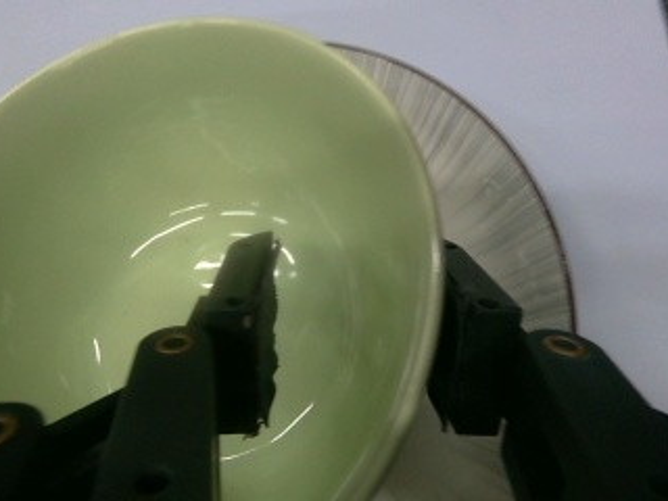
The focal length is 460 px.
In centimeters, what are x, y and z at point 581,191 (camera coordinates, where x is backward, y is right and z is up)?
(-15.4, 8.0, 1.9)

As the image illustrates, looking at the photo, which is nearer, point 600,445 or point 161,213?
point 600,445

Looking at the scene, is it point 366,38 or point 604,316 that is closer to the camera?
point 604,316

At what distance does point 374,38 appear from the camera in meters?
0.195

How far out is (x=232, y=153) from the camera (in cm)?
13.9

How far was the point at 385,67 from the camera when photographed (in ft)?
0.475

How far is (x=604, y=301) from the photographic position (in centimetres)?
14.0

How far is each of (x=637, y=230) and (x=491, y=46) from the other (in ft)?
0.289

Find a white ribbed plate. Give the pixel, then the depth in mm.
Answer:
(504, 199), 126 mm

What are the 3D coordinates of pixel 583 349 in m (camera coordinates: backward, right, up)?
(-0.071, 0.037, -0.015)

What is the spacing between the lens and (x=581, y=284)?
14.3 centimetres

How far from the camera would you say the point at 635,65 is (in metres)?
0.170

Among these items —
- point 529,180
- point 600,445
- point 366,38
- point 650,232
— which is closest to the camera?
point 600,445

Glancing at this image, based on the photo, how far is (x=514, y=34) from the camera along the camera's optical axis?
18.4 cm

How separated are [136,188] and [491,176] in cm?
11.7

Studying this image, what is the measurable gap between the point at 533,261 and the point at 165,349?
0.092 meters

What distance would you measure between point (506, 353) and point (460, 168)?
0.073 meters

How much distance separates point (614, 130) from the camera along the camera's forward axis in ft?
0.528

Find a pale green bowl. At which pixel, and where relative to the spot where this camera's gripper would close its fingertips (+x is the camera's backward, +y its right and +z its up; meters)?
[113,209], offset (-0.045, -0.079, 0.021)
